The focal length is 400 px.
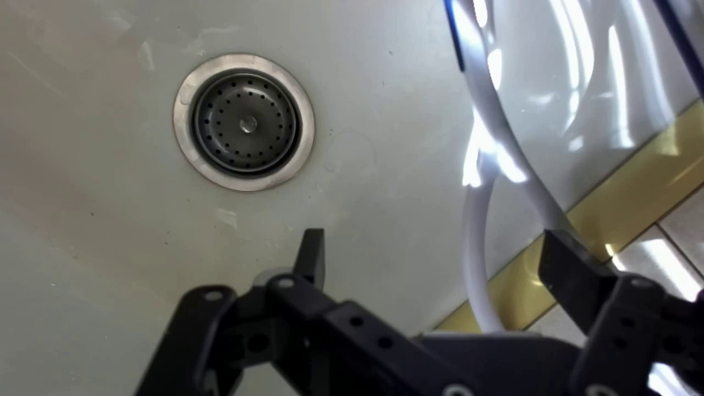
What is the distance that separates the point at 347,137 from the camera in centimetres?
32.9

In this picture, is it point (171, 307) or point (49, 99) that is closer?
point (49, 99)

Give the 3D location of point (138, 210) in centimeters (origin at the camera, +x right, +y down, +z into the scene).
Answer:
(-18.0, 0.9, 33.5)

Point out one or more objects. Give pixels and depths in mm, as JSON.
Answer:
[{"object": "drain", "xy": [248, 124], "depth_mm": 330}]

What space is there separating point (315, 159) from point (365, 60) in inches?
3.46

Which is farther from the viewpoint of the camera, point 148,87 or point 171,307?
point 171,307

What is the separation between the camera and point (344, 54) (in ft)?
1.005

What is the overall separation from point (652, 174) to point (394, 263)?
214mm

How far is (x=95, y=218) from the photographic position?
1.093 feet

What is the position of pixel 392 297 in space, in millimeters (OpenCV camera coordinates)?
(34, 89, 364)

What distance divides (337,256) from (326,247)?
13 millimetres

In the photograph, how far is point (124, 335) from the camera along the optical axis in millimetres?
357

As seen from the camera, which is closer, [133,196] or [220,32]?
[220,32]

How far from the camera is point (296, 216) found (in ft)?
1.138

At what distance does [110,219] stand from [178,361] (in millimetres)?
300

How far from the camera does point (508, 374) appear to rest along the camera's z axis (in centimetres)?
8.4

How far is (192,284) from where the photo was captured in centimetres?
35.4

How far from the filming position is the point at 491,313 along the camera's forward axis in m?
0.194
